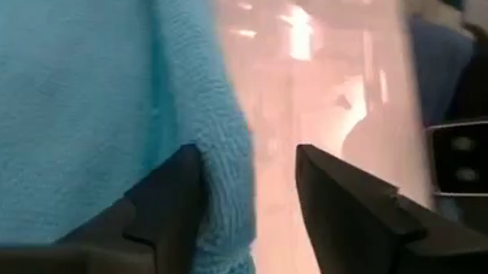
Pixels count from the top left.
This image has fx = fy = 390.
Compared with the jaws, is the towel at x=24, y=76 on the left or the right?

Left

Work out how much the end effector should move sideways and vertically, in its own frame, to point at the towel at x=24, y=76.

Left: 6.6 centimetres, up: 2.2 centimetres

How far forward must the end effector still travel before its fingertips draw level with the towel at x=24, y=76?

1.4 centimetres

